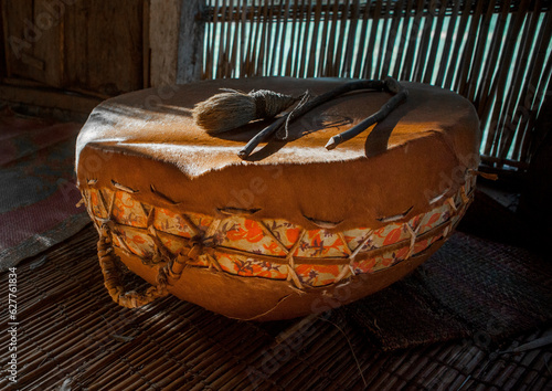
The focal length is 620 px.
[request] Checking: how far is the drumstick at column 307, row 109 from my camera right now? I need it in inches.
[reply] 38.5 inches
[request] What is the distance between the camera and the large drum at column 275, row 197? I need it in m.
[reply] 0.775 meters
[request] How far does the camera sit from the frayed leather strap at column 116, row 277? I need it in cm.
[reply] 91.5 centimeters
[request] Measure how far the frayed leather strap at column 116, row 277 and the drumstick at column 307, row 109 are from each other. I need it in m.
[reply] 0.386 meters
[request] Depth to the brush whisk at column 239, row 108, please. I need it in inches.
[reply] 35.7 inches
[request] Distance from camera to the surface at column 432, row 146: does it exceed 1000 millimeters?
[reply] no
